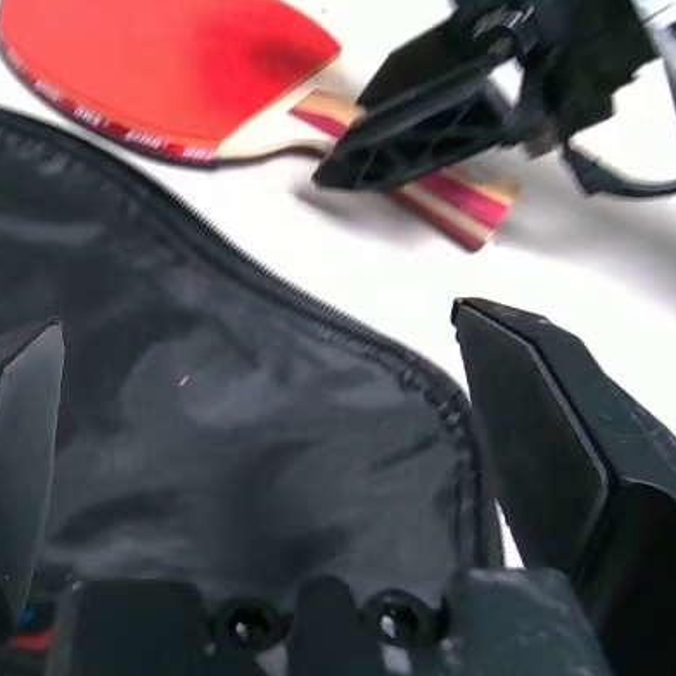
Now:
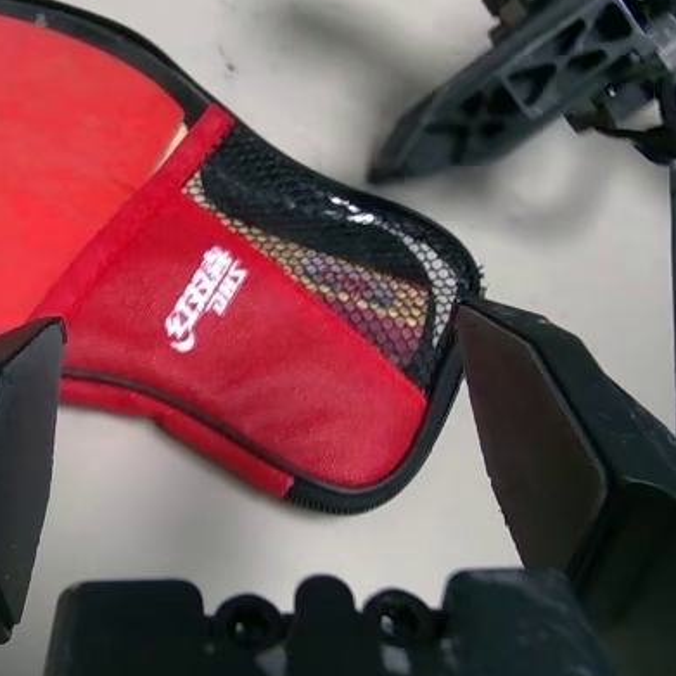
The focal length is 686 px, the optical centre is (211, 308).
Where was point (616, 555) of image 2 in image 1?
on the gripper
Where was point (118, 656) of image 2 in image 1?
on the gripper
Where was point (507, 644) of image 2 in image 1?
on the gripper
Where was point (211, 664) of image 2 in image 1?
on the gripper
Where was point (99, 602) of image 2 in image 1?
on the gripper
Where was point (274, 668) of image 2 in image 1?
on the gripper
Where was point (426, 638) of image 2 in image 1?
on the gripper
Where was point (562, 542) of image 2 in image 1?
on the gripper
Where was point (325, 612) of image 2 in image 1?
on the gripper
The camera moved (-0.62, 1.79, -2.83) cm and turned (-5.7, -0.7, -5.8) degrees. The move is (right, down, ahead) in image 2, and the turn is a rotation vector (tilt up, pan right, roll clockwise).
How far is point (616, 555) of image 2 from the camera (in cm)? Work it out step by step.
Match in image 1: it moves with the camera, so can't triangulate
Depth ≈ 7.8 cm
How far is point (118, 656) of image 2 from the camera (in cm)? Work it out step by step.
Match in image 1: it moves with the camera, so can't triangulate
Depth ≈ 5.9 cm
